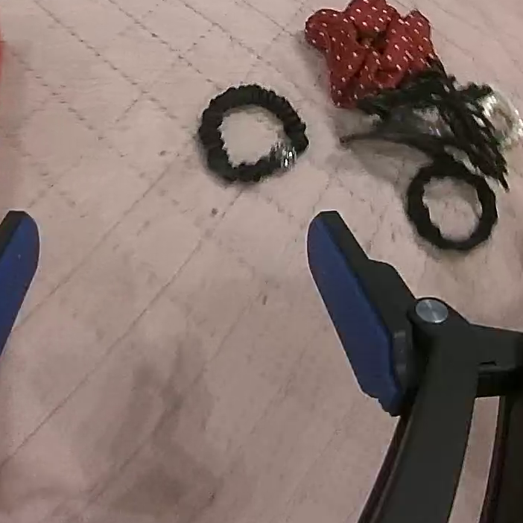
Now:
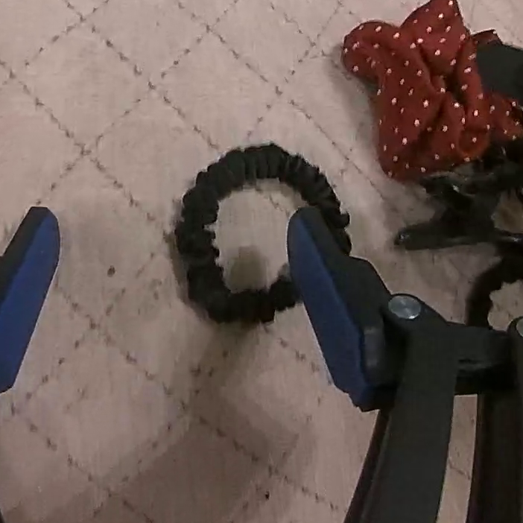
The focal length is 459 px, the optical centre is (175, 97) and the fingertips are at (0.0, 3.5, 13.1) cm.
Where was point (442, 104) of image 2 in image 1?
[366, 54]
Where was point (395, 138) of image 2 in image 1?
[338, 79]
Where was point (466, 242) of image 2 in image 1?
[401, 150]
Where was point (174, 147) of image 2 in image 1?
[196, 89]
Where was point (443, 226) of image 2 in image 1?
[374, 131]
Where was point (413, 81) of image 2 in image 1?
[346, 42]
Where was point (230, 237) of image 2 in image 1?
[231, 135]
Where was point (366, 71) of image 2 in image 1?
[320, 41]
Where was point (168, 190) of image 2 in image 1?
[193, 111]
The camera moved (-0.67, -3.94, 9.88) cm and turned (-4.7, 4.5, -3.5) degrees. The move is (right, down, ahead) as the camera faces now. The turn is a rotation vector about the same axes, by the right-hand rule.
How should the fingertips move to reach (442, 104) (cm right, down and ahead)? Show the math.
In image 1: (366, 54)
Lens distortion: too large to triangulate
Depth ≈ 14.0 cm
Right of the camera ≈ 9.3 cm
Down from the camera ≈ 0.2 cm
Offset = (right, down, depth) - fingertips = (9.3, 0.2, 14.0) - (0.0, 3.5, 13.1) = (9.3, -3.3, 0.9) cm
Is that point where the fingertips would close? no
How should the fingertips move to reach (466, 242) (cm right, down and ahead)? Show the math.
In image 1: (401, 150)
Lens distortion: too large to triangulate
Depth ≈ 12.7 cm
Right of the camera ≈ 9.9 cm
Down from the camera ≈ 4.9 cm
Offset = (right, down, depth) - fingertips = (9.9, 4.9, 12.7) - (0.0, 3.5, 13.1) = (9.9, 1.4, -0.4) cm
Is that point where the fingertips would close? no
